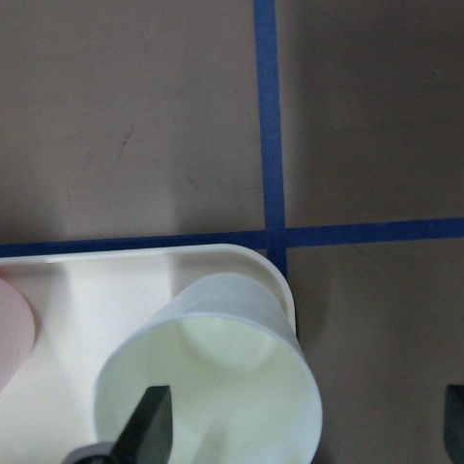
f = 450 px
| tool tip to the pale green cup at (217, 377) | 8.7 cm |
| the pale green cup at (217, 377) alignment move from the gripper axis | Left 4.4 cm, down 2.5 cm |
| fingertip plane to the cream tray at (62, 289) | 6.7 cm |
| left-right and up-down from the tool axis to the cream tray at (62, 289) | Left 12.1 cm, up 2.2 cm |
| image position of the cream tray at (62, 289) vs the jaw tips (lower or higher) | Higher |
